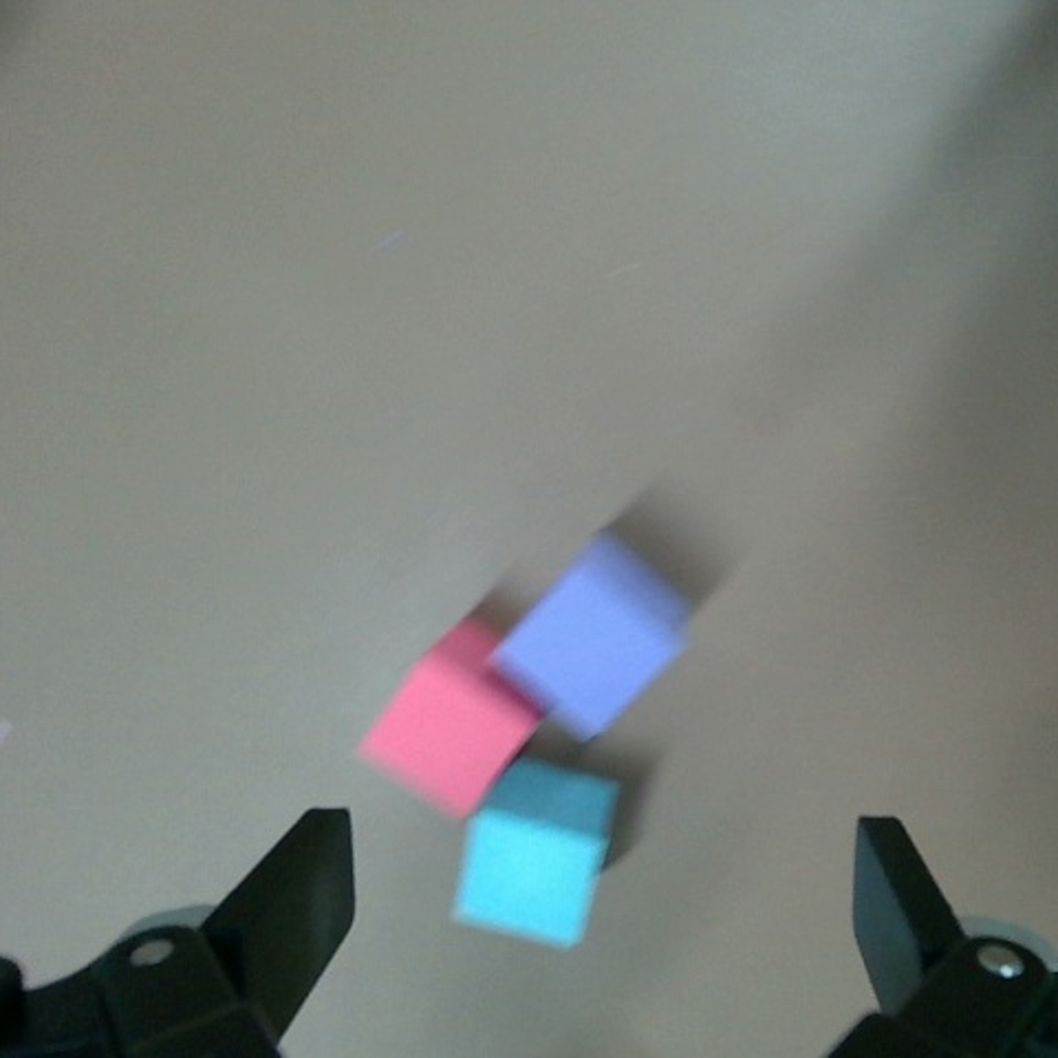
Across, is the blue cube @ 536,838 bigger than 10 centimetres? no
